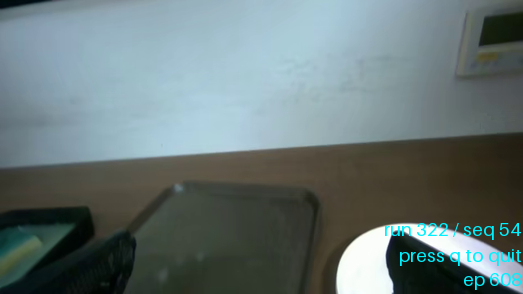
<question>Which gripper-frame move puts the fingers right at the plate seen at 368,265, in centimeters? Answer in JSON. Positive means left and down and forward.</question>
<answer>{"left_cm": -12.8, "down_cm": 18.8, "forward_cm": 15.4}</answer>
